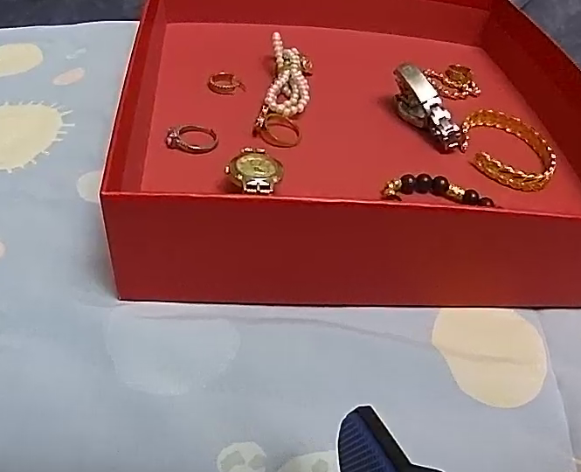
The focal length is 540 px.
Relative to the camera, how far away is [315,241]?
167 millimetres

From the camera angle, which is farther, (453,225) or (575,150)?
(575,150)

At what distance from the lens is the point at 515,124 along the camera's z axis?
292 mm

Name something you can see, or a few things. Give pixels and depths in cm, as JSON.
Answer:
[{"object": "shallow red box", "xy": [392, 258], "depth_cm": 17.5}]

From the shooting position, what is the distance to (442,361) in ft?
0.597

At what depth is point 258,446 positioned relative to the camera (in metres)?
0.151

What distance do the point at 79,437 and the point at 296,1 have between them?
303 mm

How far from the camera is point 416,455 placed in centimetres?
15.6

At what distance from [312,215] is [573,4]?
0.876m

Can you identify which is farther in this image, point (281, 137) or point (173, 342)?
point (281, 137)

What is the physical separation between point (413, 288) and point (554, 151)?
167 millimetres

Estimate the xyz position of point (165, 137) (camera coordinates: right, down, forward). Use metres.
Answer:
(-0.058, -0.047, 0.249)

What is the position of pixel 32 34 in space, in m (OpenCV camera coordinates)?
(-0.169, -0.144, 0.325)

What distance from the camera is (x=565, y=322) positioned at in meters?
0.204

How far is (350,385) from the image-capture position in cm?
17.0

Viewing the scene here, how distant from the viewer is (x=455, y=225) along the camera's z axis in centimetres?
16.7

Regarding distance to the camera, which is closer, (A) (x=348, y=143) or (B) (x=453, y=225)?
(B) (x=453, y=225)

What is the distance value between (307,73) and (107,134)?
12.4 cm
